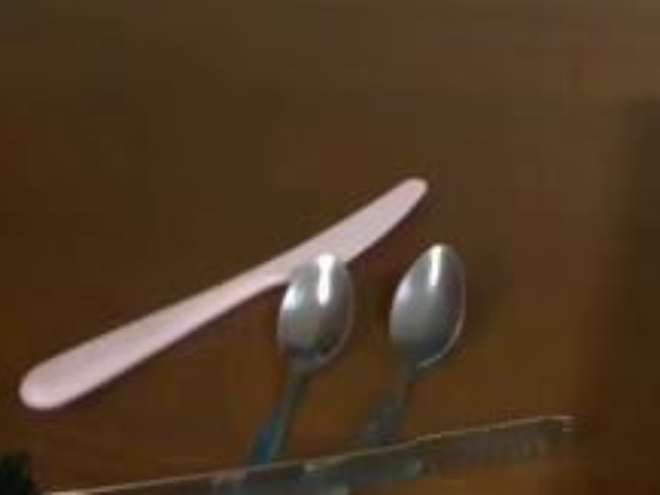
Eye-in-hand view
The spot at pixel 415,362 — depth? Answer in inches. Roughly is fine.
14 inches

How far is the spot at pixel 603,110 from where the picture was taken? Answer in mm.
462 millimetres

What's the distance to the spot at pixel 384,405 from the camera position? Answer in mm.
336 millimetres

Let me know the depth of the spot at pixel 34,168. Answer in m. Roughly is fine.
0.50 metres

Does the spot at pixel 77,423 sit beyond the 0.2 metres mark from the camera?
Yes

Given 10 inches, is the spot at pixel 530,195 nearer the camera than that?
No

